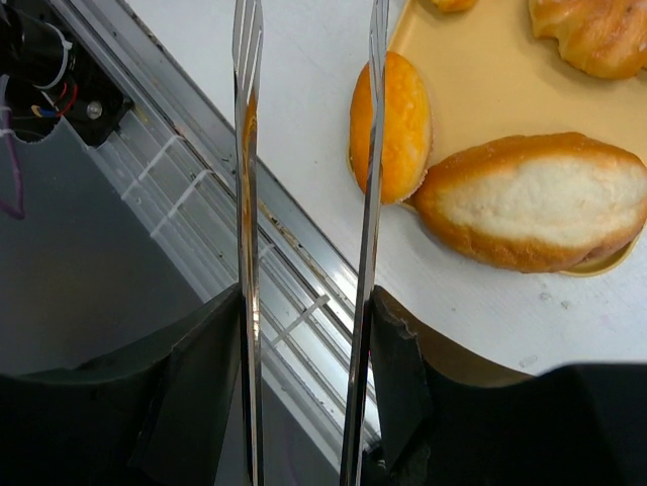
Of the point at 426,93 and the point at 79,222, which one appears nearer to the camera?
the point at 426,93

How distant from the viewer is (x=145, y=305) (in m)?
0.41

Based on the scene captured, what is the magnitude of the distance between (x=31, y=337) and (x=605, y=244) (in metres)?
0.57

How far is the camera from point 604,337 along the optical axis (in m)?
0.29

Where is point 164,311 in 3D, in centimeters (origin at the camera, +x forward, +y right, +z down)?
(40.9, -16.5, 6.5)

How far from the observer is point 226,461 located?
0.39 m

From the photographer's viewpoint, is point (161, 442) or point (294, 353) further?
point (294, 353)

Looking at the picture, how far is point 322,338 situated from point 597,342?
218mm

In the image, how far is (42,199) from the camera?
0.45 m

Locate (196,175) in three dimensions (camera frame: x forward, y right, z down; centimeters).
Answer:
(39.4, -12.7, -7.3)

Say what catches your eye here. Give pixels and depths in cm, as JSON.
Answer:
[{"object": "small roll", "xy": [391, 126], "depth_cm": 27.3}]

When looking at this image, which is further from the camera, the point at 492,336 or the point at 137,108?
the point at 137,108

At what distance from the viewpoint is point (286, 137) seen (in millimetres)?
360

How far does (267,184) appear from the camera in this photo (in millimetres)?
377

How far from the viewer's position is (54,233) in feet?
1.47

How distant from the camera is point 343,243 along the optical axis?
1.144 feet

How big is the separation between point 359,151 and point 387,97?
0.04 meters

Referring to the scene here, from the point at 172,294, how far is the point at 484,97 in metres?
0.34
